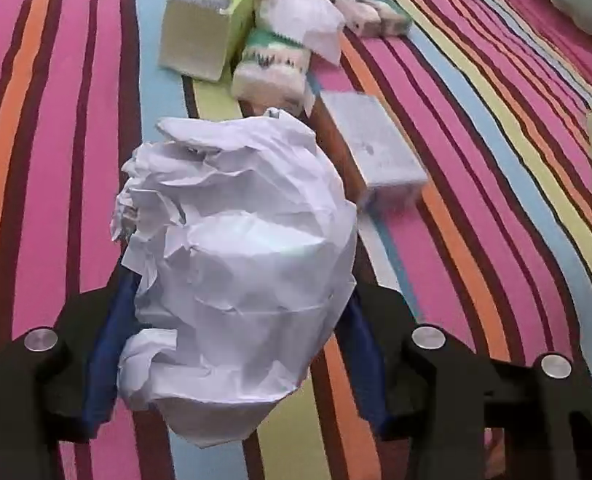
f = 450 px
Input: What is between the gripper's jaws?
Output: Crumpled white paper
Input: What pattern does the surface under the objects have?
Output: It has multicoloured stripes.
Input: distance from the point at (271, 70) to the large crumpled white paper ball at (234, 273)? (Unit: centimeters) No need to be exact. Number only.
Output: 25
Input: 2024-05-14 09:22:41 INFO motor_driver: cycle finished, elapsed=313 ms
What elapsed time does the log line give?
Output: 313 ms
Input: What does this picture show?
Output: A gripper is around a crumpled piece of white paper above a colourful surface with several small boxes and other items on it.
